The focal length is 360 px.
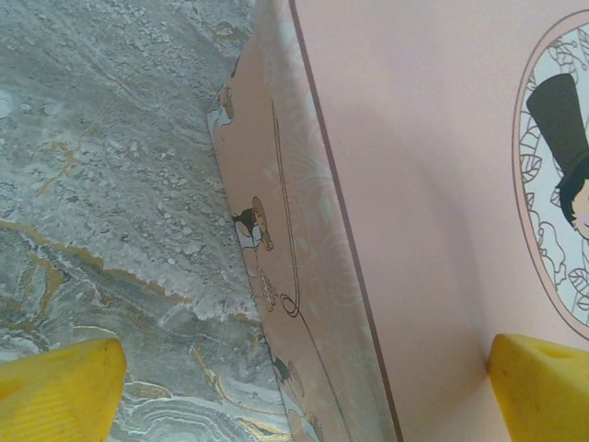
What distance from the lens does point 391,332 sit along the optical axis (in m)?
0.079

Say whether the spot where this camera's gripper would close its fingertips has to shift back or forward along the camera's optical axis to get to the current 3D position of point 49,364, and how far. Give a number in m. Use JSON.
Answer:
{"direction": "back", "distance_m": 0.017}

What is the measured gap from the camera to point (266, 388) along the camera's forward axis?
15.6 cm

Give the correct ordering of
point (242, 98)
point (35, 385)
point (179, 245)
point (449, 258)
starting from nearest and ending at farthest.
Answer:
point (35, 385), point (449, 258), point (242, 98), point (179, 245)

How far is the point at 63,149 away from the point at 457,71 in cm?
13.2

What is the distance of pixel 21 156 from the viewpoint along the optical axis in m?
0.124

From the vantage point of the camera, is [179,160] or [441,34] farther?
[179,160]

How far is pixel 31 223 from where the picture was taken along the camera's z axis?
4.87 inches

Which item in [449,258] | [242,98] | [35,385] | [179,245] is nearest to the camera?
[35,385]

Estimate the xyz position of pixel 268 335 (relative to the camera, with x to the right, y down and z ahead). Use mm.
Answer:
(-13, 47, 150)

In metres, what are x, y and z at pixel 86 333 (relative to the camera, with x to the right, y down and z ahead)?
(-0.076, 0.040, 0.129)

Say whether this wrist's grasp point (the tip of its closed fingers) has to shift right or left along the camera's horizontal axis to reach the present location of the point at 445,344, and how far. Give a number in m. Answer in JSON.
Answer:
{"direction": "right", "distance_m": 0.034}

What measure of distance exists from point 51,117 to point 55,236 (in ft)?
0.140

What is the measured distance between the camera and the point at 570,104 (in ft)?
0.387

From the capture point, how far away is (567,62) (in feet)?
0.388

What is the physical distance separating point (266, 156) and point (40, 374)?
0.235ft

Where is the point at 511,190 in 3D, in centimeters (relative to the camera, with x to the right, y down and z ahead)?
(6.0, -0.9, 10.2)

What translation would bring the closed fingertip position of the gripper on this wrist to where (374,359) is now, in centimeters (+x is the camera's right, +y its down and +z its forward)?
(1.5, -0.5, -1.5)

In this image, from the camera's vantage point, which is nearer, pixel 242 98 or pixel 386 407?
pixel 386 407

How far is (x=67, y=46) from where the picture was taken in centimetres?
13.2

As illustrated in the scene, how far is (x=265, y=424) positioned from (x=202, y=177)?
0.109 metres

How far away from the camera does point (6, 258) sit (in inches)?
4.73

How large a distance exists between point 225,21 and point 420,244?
13.4 centimetres

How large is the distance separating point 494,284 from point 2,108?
0.543 feet

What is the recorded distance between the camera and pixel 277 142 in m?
0.092

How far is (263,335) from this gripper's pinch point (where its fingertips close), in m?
0.068
